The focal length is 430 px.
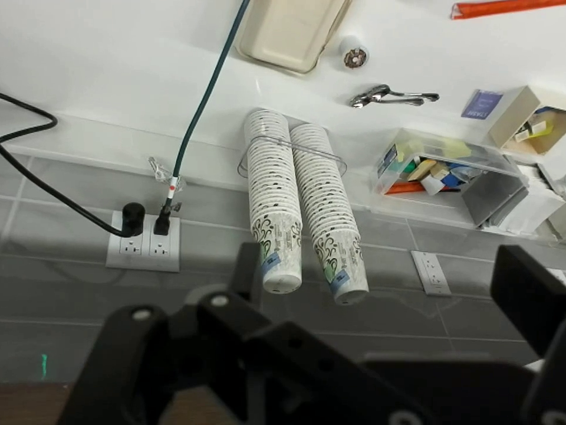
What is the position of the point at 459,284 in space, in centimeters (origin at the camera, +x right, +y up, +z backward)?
(40.6, -16.6, -98.2)

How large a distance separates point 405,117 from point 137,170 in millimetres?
575

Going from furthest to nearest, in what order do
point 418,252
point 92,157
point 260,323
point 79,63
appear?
1. point 418,252
2. point 92,157
3. point 79,63
4. point 260,323

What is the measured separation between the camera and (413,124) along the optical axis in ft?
3.163

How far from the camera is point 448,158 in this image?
95.0 cm

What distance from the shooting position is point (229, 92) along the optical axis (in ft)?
2.778

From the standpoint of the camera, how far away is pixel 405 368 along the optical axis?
0.304 ft

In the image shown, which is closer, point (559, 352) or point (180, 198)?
point (559, 352)

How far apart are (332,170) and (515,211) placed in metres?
0.535

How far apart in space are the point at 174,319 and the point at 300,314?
68.4 centimetres

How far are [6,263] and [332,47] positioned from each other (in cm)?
63.8

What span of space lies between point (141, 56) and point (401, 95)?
1.679 feet

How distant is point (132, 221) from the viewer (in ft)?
2.337

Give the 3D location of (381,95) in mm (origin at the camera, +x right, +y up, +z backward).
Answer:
(202, 238, -879)

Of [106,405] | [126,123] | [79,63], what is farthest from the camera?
[126,123]

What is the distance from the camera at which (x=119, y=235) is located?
0.665 m

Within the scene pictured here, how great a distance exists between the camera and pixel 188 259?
2.506ft

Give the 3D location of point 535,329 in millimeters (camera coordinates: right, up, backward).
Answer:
(77, -36, -130)

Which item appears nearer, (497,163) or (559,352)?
(559,352)

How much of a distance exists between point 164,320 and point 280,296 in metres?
0.693

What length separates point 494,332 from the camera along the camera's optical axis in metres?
0.924

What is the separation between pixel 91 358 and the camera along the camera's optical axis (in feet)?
0.306

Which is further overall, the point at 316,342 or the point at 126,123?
the point at 126,123
